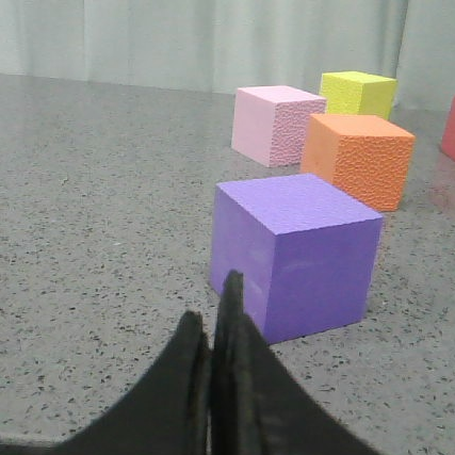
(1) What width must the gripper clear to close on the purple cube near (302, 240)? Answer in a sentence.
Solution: The true width of the purple cube near (302, 240) is 82 millimetres.
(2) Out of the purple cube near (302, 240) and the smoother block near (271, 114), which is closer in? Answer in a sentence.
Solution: Depth-wise, of the purple cube near (302, 240) and the smoother block near (271, 114), the nearer is the purple cube.
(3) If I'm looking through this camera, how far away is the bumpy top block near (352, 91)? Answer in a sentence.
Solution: The bumpy top block near (352, 91) sits 575 millimetres from the camera.
